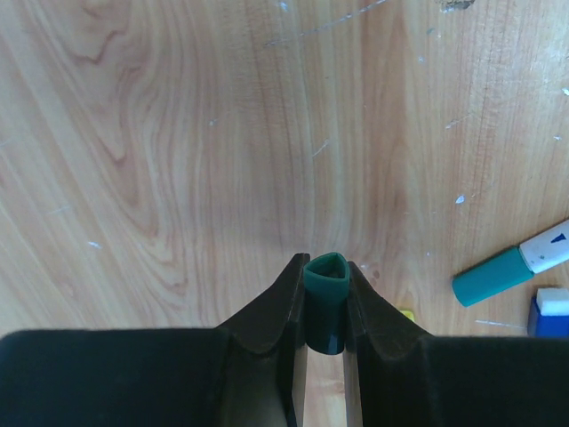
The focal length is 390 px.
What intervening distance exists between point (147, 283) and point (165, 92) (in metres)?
0.108

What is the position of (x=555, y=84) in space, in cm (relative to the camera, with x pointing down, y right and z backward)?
(-3.9, 8.1, -10.7)

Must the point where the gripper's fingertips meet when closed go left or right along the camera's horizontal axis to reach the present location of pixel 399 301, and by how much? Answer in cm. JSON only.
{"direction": "right", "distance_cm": 3.7}

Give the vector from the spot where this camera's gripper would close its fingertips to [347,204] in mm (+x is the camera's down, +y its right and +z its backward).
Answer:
(-24, 9, -2)

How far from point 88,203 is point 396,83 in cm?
14.7

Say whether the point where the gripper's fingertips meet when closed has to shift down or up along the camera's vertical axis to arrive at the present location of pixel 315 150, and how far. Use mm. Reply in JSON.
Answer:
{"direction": "up", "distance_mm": 43}

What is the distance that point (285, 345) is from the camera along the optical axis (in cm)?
7.0

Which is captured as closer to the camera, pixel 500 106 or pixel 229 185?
pixel 500 106

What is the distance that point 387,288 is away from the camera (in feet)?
0.556

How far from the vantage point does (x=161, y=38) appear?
0.133 metres

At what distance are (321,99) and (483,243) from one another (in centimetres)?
8.4

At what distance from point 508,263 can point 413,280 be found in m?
0.040

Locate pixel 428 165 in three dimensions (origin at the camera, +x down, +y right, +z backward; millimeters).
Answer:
(-17, 51, -132)

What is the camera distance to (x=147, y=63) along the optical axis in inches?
5.49

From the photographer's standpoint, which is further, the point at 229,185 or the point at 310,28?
the point at 229,185

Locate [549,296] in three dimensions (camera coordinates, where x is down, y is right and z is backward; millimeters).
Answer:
(33, 105, -140)

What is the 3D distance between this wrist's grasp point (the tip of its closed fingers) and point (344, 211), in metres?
0.023

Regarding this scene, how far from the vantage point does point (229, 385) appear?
41 millimetres

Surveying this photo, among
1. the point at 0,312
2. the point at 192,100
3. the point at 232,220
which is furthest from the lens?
the point at 0,312

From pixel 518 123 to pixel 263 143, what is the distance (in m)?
0.088

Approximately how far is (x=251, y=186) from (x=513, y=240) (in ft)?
0.345

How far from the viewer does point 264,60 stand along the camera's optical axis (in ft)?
0.418

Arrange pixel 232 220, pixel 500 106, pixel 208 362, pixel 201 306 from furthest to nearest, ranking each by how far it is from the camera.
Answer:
pixel 201 306, pixel 232 220, pixel 500 106, pixel 208 362

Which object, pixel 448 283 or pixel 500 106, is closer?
pixel 500 106

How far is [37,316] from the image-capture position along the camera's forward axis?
10.10 inches

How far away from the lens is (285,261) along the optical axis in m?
0.176

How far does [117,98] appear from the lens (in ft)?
0.494
